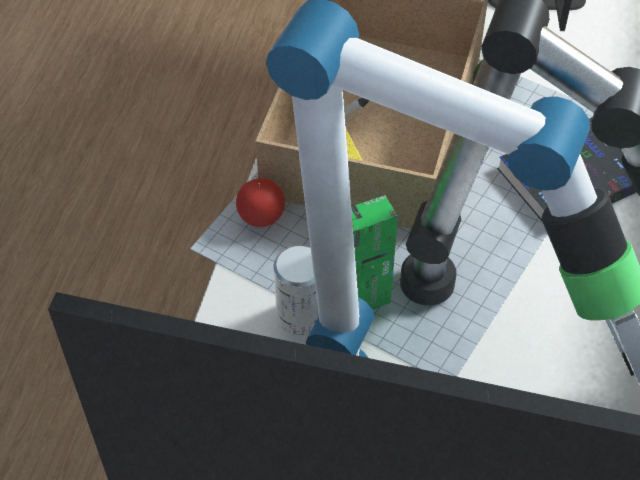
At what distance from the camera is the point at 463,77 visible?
165.3cm

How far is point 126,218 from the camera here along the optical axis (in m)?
2.771

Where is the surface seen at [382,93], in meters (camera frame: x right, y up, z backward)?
(0.058, 0.135, -1.035)

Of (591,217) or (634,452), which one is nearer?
(634,452)

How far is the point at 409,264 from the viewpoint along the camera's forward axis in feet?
5.088

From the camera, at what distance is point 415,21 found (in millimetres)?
1820

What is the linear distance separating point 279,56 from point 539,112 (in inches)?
10.59

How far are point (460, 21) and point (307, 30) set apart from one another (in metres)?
0.844

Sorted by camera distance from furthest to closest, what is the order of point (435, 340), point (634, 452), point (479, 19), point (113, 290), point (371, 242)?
point (113, 290), point (479, 19), point (435, 340), point (371, 242), point (634, 452)

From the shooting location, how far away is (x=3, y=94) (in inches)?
119.43

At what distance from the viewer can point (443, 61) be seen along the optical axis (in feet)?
6.041

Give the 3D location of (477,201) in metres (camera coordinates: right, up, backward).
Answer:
(0.234, 0.057, -1.664)

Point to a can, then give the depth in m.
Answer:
(295, 290), 1.434 m

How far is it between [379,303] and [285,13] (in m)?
1.849

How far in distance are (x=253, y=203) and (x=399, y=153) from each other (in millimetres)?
265

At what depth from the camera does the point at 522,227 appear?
163.4 centimetres

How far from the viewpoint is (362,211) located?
1.405m
